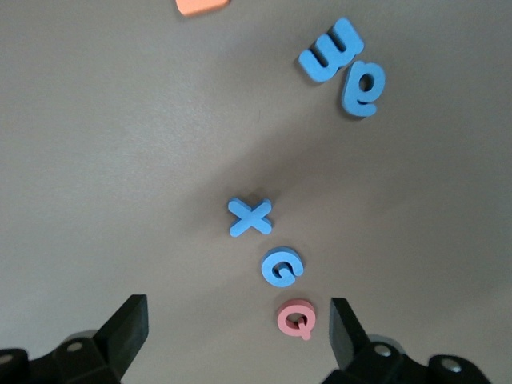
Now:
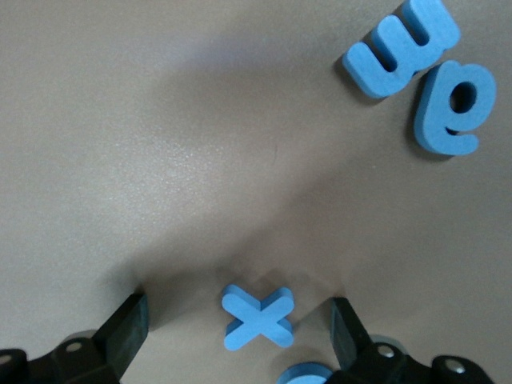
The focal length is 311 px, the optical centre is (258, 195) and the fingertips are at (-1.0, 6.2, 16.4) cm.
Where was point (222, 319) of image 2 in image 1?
[229, 219]
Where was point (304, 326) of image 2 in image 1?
[278, 223]
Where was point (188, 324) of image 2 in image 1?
[208, 222]
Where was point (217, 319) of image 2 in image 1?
[225, 218]
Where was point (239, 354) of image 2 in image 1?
[239, 239]
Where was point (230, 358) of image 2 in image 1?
[234, 243]
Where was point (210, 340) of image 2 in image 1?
[221, 232]
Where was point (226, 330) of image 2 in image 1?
[230, 225]
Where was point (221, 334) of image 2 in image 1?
[228, 227]
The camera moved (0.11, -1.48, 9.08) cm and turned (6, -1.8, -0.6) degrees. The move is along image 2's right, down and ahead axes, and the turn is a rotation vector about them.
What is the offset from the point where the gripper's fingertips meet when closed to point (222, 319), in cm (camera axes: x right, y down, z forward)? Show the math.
In image 1: (229, 219)
Lens distortion: small
With the camera's turn undone = (229, 219) rotated by (-6, 1.8, 0.6) degrees = (238, 252)
Disparity in y = 252 - 319 = -67 px
Pixels from centre = 252 - 195 = 57 px
Depth = (focal length * move down - pixels from centre * move ahead) / disparity = (311 * (-1.48) - 57 * 9.08) / (-67) = (-460.28 - 517.56) / (-67) = -977.84 / (-67) = 14.6 cm
Right of the camera = (x - centre x) * depth / focal length = (222 - 258) * 14.6 / 311 = -1.7 cm
Down from the camera = (y - centre y) * depth / focal length = (319 - 195) * 14.6 / 311 = 5.8 cm
From the fingertips = (right, down, depth) - fingertips = (-1.7, 5.8, 14.6) - (-1.0, 6.2, 16.4) = (-0.7, -0.4, -1.8) cm
Is that point where the fingertips would close? yes
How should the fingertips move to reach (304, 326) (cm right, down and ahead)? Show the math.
In image 1: (278, 223)
Lens distortion: small
With the camera's turn undone = (278, 223) rotated by (-6, 1.8, 0.6) degrees = (288, 257)
Disparity in y = 257 - 326 = -69 px
Pixels from centre = 257 - 195 = 62 px
Depth = (focal length * move down - pixels from centre * move ahead) / disparity = (311 * (-1.48) - 62 * 9.08) / (-69) = (-460.28 - 562.96) / (-69) = -1023.24 / (-69) = 14.8 cm
Right of the camera = (x - centre x) * depth / focal length = (304 - 258) * 14.8 / 311 = 2.2 cm
Down from the camera = (y - centre y) * depth / focal length = (326 - 195) * 14.8 / 311 = 6.2 cm
From the fingertips = (right, down, depth) - fingertips = (2.2, 6.2, 14.8) - (-1.0, 6.2, 16.4) = (3.2, 0.0, -1.6) cm
Is that point where the fingertips would close? maybe
